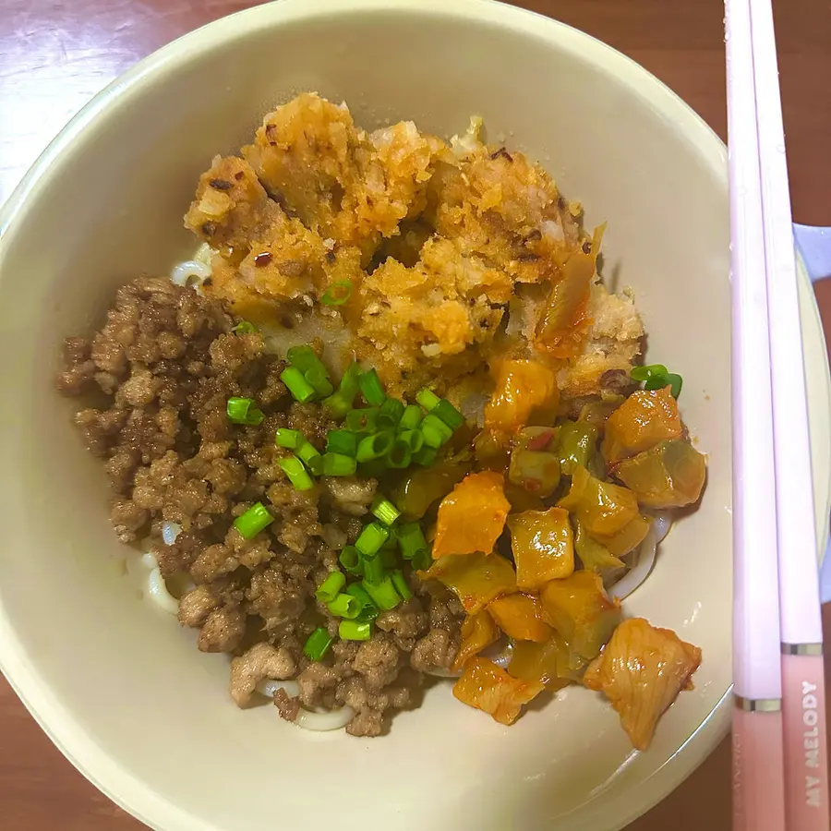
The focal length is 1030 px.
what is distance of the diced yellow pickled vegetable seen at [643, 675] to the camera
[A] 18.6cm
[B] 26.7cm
[A]
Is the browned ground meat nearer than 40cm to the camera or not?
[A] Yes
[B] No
[A]
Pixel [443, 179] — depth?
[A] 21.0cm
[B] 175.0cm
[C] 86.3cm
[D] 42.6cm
[A]
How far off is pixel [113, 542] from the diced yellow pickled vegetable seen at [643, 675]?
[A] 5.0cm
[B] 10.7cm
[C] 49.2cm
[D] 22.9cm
[B]
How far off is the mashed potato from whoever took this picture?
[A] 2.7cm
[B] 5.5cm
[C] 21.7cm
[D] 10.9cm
[C]
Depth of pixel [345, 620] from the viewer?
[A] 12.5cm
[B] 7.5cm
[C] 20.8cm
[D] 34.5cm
[C]
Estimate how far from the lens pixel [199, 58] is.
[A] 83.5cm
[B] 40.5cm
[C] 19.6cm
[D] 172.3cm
[C]
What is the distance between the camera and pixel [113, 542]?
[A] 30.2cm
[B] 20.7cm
[B]
